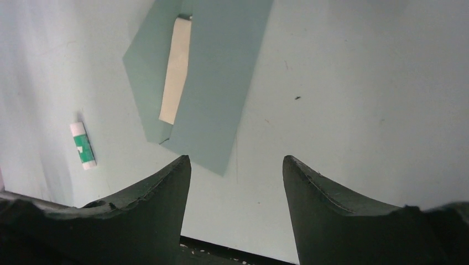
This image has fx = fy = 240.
Input: how far is the small cylinder off the gripper centerline, left or right?
(1) 268 mm left (2) 268 mm right
Output: 1
Input: Along the gripper's axis, how far is the small cylinder ahead of the jaws?
(1) 174 mm (2) 302 mm
Output: 1
